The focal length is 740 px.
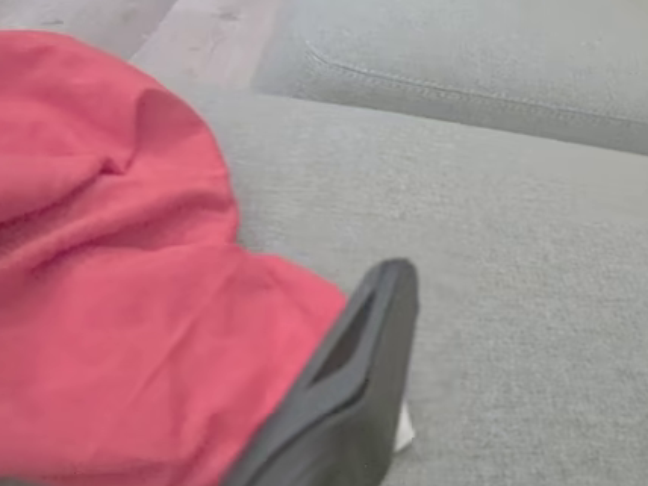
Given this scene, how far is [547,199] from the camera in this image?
37.2 cm

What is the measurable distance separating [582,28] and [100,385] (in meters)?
0.604

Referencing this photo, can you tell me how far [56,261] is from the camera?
25.5 centimetres

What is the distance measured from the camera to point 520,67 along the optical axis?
616 millimetres

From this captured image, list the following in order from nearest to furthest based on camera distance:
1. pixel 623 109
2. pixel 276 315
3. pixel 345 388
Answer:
pixel 345 388 → pixel 276 315 → pixel 623 109

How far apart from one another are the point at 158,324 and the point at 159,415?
0.033 meters

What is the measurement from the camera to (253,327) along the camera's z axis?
0.253 metres

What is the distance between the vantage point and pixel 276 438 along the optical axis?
0.264 ft

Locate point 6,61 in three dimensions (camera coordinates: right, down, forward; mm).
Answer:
(-120, -72, 334)

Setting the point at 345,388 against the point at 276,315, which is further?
the point at 276,315

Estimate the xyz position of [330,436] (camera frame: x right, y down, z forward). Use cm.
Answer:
(0.1, 2.0, 7.9)

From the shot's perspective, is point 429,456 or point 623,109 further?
point 623,109

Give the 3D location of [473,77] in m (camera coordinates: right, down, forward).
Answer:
(0.119, -0.137, 0.605)

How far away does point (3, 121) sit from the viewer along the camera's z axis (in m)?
0.323

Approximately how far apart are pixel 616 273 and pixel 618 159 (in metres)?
0.144

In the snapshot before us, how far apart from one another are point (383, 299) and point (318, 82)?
53.4 cm

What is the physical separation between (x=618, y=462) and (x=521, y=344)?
0.196ft

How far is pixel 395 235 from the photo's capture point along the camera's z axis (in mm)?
330

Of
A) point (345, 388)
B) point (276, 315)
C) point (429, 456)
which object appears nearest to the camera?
point (345, 388)

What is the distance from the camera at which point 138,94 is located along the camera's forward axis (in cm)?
32.6

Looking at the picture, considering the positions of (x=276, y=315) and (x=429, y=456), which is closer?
(x=429, y=456)

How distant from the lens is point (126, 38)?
1.400m

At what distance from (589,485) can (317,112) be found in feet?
0.933
